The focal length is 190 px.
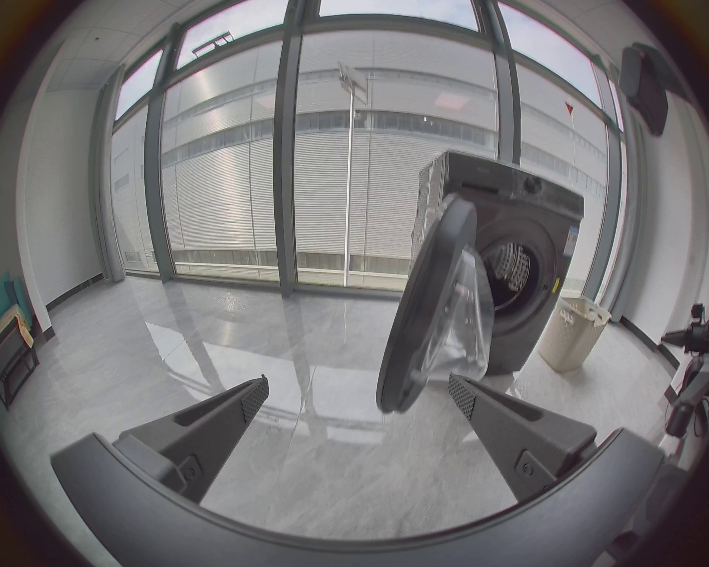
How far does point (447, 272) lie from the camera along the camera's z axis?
21.4 centimetres

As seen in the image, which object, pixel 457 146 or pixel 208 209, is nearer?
pixel 457 146

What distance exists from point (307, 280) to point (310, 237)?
0.345 meters

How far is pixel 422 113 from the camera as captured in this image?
937mm

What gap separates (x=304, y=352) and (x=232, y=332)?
46.8cm

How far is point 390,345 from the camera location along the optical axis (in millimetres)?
208

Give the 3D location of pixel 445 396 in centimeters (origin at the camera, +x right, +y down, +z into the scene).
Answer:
(36.7, 46.2, 65.9)

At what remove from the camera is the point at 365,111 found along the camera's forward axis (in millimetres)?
964

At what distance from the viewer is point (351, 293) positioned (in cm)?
141.4

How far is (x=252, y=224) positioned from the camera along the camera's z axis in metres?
1.331

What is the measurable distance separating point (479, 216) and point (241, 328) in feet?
4.062

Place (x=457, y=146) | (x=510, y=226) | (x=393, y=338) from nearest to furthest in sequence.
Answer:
1. (x=393, y=338)
2. (x=510, y=226)
3. (x=457, y=146)

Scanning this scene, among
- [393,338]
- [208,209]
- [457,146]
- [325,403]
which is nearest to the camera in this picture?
[393,338]

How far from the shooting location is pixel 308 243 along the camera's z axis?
1.379 m

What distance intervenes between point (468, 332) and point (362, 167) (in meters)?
1.203

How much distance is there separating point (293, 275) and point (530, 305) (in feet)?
4.690

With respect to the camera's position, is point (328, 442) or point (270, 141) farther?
point (270, 141)

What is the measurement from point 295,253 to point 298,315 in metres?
0.494

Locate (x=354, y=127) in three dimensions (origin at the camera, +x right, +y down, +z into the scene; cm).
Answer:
(0.2, -99.3, 101.9)

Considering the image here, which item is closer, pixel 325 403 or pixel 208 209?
pixel 325 403

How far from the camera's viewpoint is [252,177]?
1179mm

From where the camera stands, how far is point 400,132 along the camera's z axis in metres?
1.004

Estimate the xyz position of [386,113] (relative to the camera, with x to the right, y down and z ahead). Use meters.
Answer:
(0.201, -1.075, 0.958)
